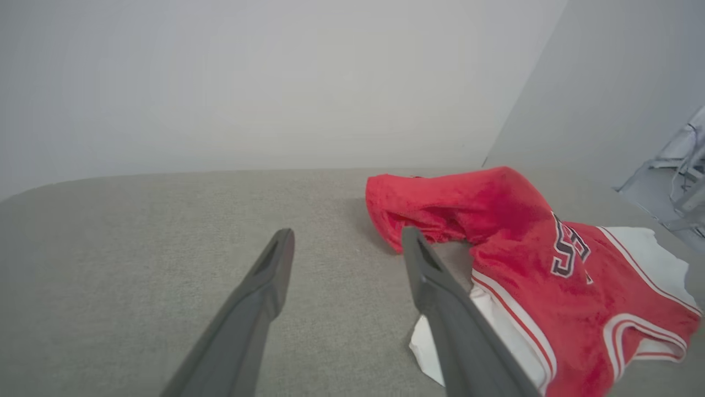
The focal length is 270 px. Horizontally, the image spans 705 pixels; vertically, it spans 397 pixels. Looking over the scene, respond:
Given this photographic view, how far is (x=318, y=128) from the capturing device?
0.569m

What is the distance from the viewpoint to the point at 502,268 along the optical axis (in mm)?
263

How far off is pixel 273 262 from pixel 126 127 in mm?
528

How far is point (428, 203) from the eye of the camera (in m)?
0.291

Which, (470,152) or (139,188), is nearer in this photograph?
(139,188)

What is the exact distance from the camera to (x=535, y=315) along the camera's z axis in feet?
0.763

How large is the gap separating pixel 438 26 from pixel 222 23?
0.381 m

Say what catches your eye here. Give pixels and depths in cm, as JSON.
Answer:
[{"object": "garment", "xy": [523, 243], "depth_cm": 26.8}]

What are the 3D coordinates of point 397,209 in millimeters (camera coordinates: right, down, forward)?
(50, 22, 291)

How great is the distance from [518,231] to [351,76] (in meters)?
0.395

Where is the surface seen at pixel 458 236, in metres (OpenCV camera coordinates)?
(0.129, 0.057, 0.324)

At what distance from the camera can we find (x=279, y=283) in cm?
8.2

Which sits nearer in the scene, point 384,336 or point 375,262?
point 384,336

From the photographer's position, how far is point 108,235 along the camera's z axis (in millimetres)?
283

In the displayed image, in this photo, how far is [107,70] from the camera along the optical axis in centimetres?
39.2

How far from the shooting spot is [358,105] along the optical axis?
0.563 metres

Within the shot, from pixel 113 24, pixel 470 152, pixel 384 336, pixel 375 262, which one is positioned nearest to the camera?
pixel 384 336

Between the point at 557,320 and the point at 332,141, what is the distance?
484 millimetres
